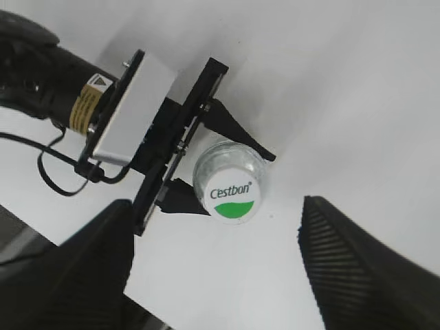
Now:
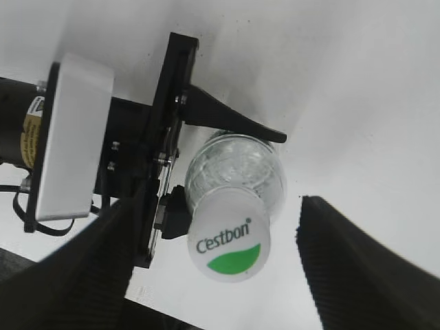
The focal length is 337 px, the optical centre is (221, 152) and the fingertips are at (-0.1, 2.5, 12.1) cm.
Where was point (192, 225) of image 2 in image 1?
[210, 179]
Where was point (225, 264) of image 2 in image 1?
[227, 210]
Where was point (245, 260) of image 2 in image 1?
[241, 210]
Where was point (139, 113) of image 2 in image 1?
[171, 108]
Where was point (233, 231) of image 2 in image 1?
[238, 188]
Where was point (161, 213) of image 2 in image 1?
[163, 193]
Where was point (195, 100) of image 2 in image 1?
[215, 110]
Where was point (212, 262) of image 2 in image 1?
[218, 207]
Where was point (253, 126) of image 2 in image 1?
[252, 140]
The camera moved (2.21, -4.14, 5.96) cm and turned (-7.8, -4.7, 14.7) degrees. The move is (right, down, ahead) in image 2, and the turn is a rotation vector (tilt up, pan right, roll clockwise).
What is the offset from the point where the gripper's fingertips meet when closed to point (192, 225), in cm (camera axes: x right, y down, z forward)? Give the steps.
In image 1: (210, 179)
Lens distortion: small
Without the rotation = (210, 179) rotated by (7.8, 4.7, -14.7) degrees = (239, 132)
Shift in y = 132 − 225 = -93 px
Pixels from centre = 132 − 152 = -20 px
Depth = (focal length × move down − pixels from centre × move ahead) / shift = (337 × (-4.14) − (-20) × 5.96) / (-93) = (-1395.18 − (-119.2)) / (-93) = -1275.98 / (-93) = 13.7 cm
Right of the camera = (x − centre x) × depth / focal length = (192 − 221) × 13.7 / 337 = -1.2 cm
Down from the camera = (y − centre y) × depth / focal length = (225 − 152) × 13.7 / 337 = 3.0 cm
From the fingertips = (right, down, depth) − fingertips = (-1.2, 3.0, 13.7) − (-0.1, 2.5, 12.1) = (-1.1, 0.5, 1.6) cm
Between the fingers? maybe
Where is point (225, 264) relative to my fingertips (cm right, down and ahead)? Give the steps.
In image 1: (227, 210)
Lens distortion: small
Without the rotation = (227, 210) rotated by (7.8, 4.7, -14.7) degrees = (263, 157)
Shift in y = 157 − 264 = -107 px
Pixels from centre = 157 − 152 = 5 px
Depth = (focal length × move down − pixels from centre × move ahead) / shift = (337 × (-4.14) − 5 × 5.96) / (-107) = (-1395.18 − 29.8) / (-107) = -1424.98 / (-107) = 13.3 cm
Right of the camera = (x − centre x) × depth / focal length = (225 − 221) × 13.3 / 337 = 0.2 cm
Down from the camera = (y − centre y) × depth / focal length = (264 − 152) × 13.3 / 337 = 4.4 cm
From the fingertips = (right, down, depth) − fingertips = (0.2, 4.4, 13.3) − (-0.1, 2.5, 12.1) = (0.3, 1.9, 1.2) cm
Between the fingers? no
